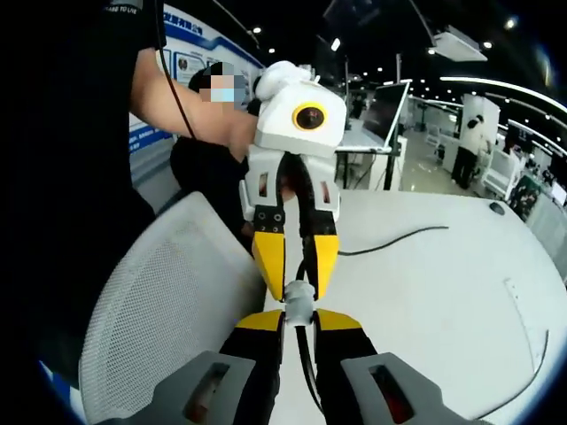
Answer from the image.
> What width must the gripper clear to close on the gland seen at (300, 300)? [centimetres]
1.9 centimetres wide.
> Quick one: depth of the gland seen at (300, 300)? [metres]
Estimated at 0.111 metres.
